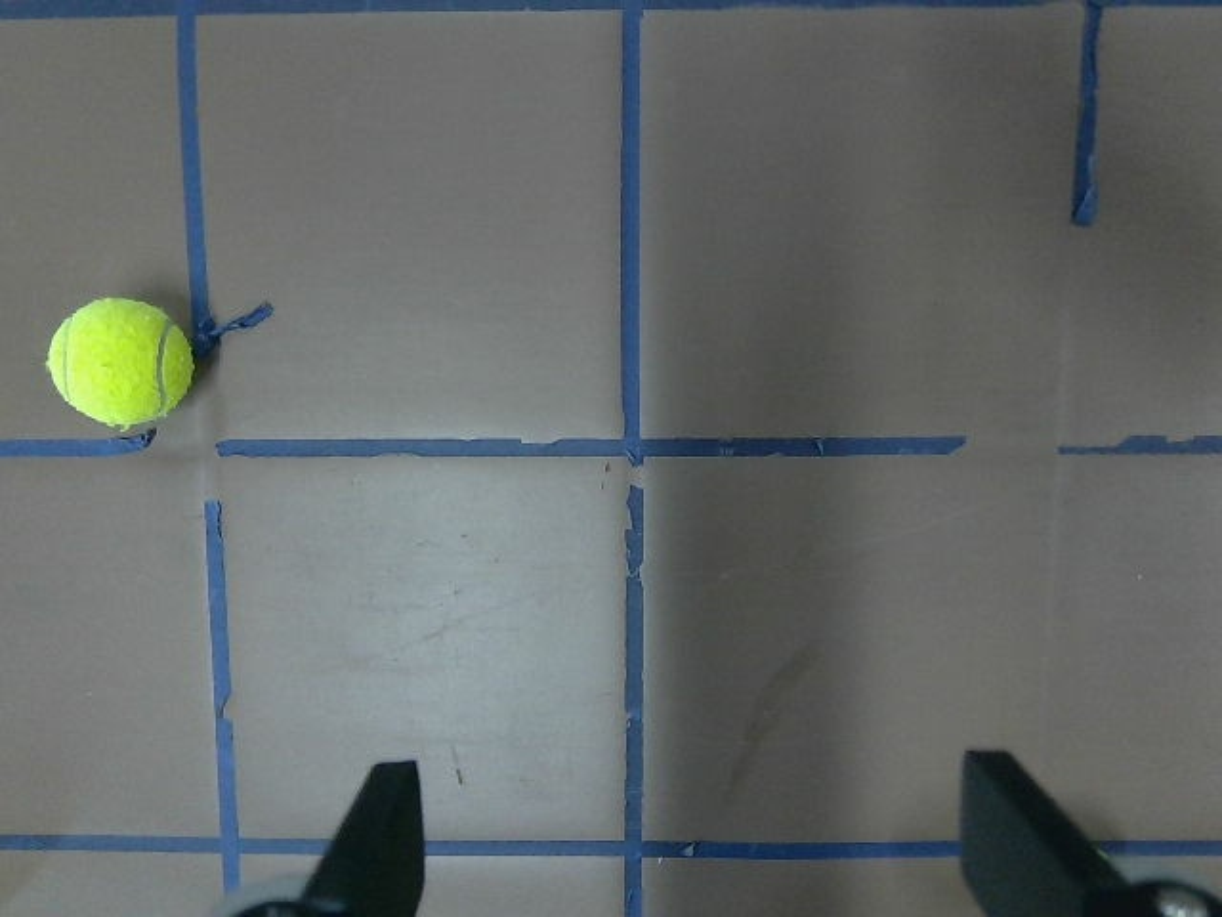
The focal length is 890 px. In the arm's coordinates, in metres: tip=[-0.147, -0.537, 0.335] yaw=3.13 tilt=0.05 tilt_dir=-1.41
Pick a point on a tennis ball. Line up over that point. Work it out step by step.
Tennis ball: pixel (121, 363)
Going straight down, the gripper lands at: (648, 522)
Offset right in the picture ≈ -0.262 m
Offset up in the picture ≈ 0.094 m
Picture right, in the arm's axes = (cos(yaw), sin(yaw)) = (cos(3.13), sin(3.13)) = (-1.000, 0.012)
Picture up, in the arm's axes = (-sin(yaw), cos(yaw)) = (-0.012, -1.000)
Move = offset right * picture right + offset up * picture up = -0.262 * (-1.000, 0.012) + 0.094 * (-0.012, -1.000) = (0.261, -0.097) m
Goal = tip + move = (-0.147, -0.537) + (0.261, -0.097) = (0.114, -0.634) m
Length of the move = sqrt(0.261^2 + (-0.097)^2) = 0.278 m
Already lined up (within 0.02 m)? 0.278 >= 0.02, so no
